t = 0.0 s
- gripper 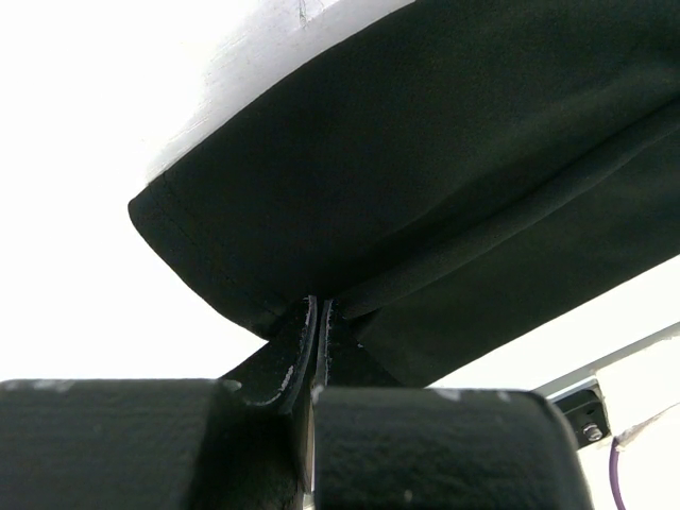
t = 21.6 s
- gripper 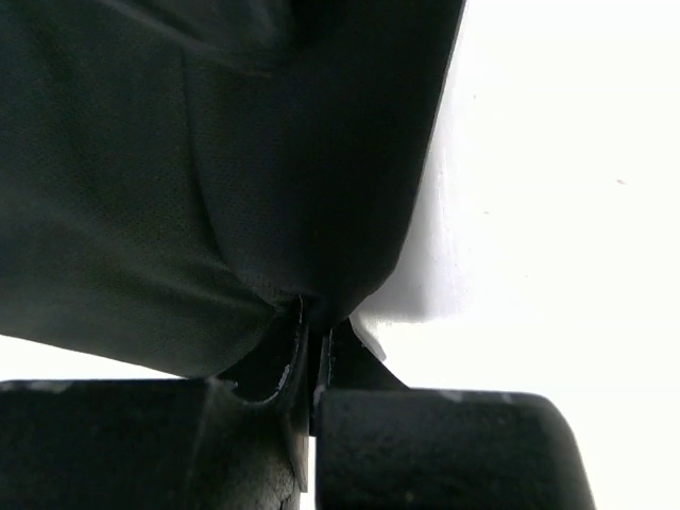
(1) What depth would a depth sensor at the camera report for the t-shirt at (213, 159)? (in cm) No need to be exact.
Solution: Around 14 cm.
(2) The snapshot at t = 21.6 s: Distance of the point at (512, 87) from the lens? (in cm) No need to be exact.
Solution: 12 cm, roughly.
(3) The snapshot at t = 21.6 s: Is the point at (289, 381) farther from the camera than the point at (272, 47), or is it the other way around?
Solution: The point at (272, 47), it's more distant.
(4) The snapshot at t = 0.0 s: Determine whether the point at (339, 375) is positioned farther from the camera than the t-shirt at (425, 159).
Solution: No.
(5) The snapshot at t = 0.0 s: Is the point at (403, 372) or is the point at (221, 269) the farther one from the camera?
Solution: The point at (403, 372) is more distant.
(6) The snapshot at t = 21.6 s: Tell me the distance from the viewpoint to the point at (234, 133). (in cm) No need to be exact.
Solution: It's roughly 13 cm from the lens.
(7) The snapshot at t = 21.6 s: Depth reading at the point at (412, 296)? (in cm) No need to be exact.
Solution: Roughly 15 cm.
